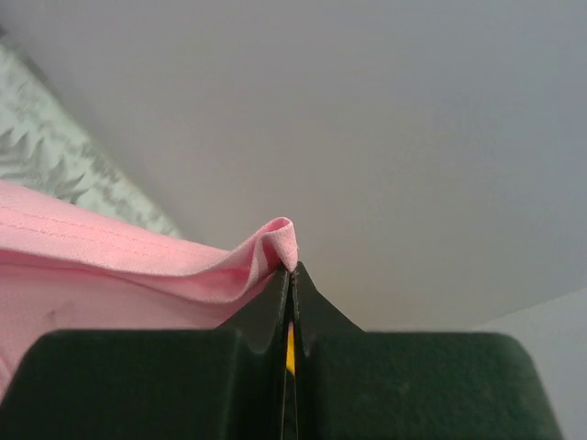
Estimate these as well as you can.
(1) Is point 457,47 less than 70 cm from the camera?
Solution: yes
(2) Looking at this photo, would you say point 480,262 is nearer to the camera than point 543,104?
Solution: no
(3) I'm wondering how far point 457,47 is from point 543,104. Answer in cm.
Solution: It comes to 12.1 cm.
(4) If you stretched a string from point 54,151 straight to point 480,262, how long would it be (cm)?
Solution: 65.3 cm
